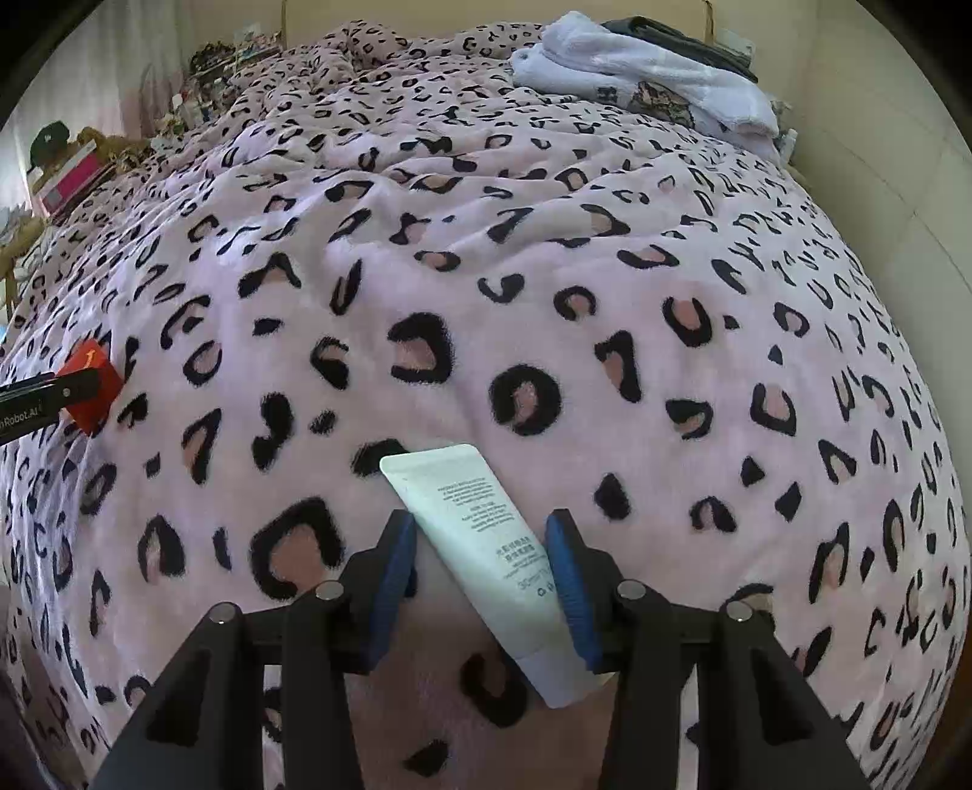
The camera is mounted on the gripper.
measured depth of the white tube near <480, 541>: 4.0 inches
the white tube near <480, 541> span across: 1.1 inches
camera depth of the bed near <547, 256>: 7.3 inches
